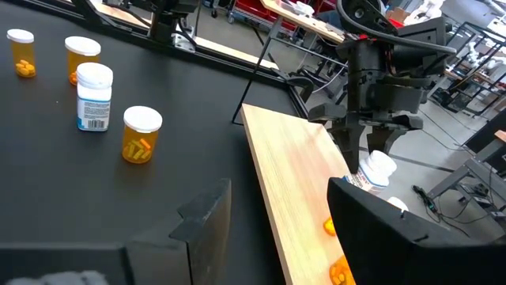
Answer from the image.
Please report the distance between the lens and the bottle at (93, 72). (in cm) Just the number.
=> 31.7
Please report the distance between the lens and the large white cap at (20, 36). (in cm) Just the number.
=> 34.7
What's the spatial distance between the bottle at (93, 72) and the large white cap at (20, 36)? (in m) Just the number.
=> 0.136
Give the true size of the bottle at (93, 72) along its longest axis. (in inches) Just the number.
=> 3.5
